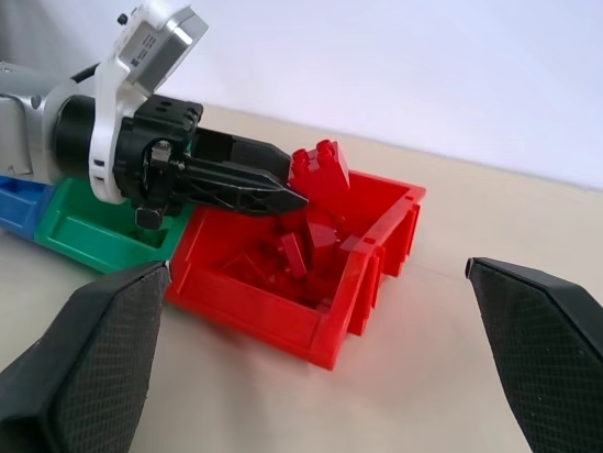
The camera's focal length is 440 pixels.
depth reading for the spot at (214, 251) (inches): 11.5
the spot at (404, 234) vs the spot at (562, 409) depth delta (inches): 10.0
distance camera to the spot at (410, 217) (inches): 12.5
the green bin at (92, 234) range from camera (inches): 12.0
